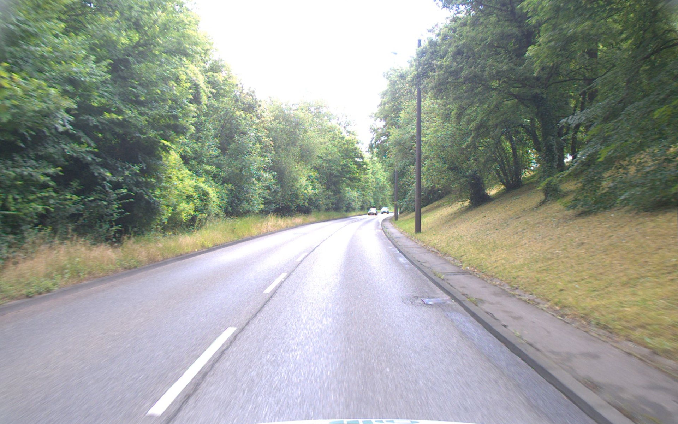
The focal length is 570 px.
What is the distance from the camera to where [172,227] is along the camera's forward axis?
67.9 feet

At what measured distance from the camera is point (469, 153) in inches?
1298

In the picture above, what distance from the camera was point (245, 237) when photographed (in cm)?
2590

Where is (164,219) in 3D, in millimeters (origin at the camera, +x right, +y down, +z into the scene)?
(-5671, 322, 17952)

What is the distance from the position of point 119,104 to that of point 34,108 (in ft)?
13.6

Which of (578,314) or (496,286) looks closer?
(578,314)

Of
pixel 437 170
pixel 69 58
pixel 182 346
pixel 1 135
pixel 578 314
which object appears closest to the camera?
pixel 182 346

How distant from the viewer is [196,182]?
23.7 m

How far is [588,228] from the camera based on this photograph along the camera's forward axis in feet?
42.2

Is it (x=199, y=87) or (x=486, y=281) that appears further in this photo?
(x=199, y=87)

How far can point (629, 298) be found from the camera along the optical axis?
299 inches

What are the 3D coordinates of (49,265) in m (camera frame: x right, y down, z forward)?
(-5.25, 0.96, 10.13)

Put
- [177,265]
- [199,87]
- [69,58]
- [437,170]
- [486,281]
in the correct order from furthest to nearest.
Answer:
[437,170] > [199,87] > [177,265] > [486,281] > [69,58]

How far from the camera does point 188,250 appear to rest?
17541 millimetres

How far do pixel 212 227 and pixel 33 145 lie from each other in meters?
11.0

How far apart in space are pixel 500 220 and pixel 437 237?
9.73ft

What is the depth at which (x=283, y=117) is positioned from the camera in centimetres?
4397

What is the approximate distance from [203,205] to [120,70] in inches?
395

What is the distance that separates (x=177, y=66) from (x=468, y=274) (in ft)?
28.4

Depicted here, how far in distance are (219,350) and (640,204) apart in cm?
1001

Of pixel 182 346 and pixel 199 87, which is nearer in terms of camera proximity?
pixel 182 346

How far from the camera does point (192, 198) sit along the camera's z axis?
75.9ft

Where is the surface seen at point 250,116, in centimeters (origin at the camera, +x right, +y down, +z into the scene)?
(-493, -458, 2975)
